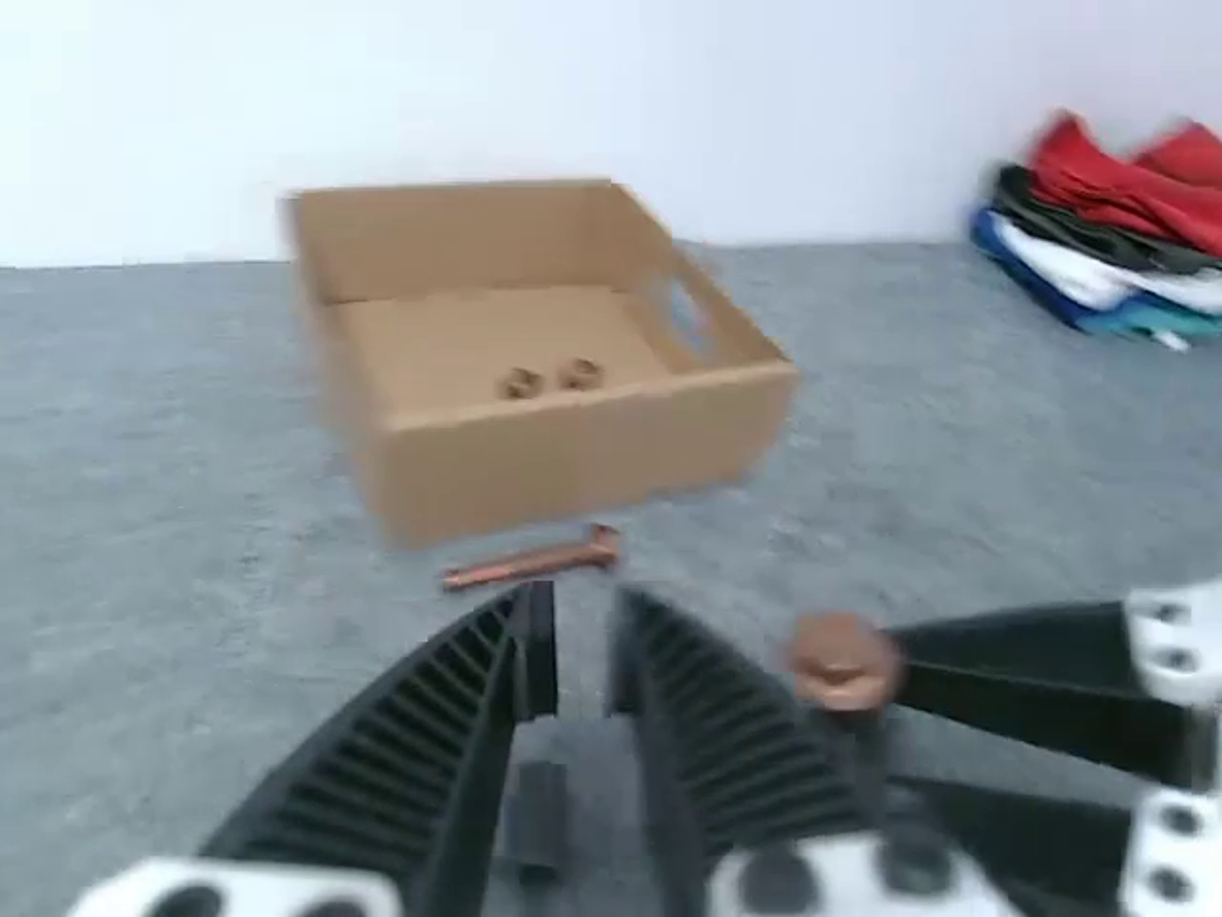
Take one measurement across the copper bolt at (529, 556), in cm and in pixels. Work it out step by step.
Real size ≈ 6.4 cm
Edge pixels: (468, 565), (621, 543)
Apparent size = √((621 − 468)² + (565 − 543)²) = 155 px
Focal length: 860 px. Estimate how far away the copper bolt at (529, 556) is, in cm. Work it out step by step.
Depth = focal length × real size ÷ apparent size = 860 × 6.4 ÷ 155 = 35.5 cm
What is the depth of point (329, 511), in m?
0.364
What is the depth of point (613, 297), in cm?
53.2
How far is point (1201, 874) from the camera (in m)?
0.117
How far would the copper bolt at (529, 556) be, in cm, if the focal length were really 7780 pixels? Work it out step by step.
Depth = focal length × real size ÷ apparent size = 7780 × 6.4 ÷ 155 = 321.2 cm
